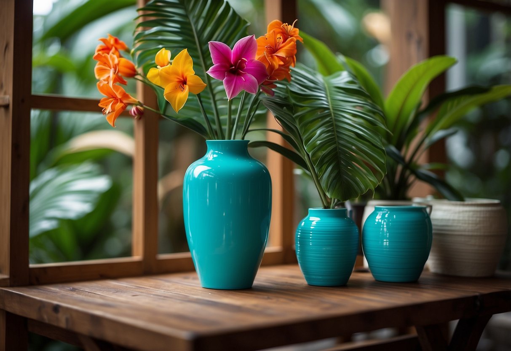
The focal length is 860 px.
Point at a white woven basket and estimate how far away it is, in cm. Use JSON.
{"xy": [467, 236], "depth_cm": 195.3}
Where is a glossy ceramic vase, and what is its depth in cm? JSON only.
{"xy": [227, 214], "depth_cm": 175.2}
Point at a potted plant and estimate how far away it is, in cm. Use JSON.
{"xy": [328, 161], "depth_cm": 175.7}
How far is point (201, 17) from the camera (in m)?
1.938
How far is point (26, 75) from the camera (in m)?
1.881
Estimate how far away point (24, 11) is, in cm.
187.6
